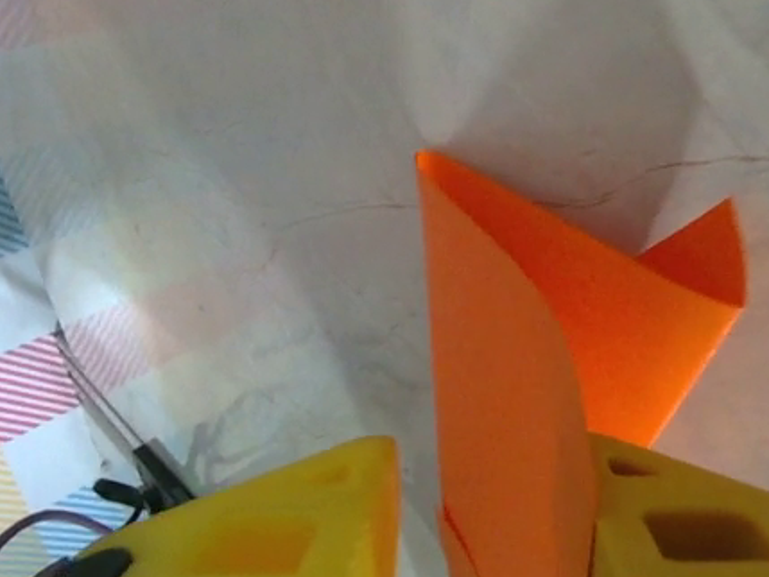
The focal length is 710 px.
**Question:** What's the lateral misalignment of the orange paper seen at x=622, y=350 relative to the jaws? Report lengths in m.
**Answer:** right: 0.024 m

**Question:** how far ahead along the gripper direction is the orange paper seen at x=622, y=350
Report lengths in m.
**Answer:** 0.023 m

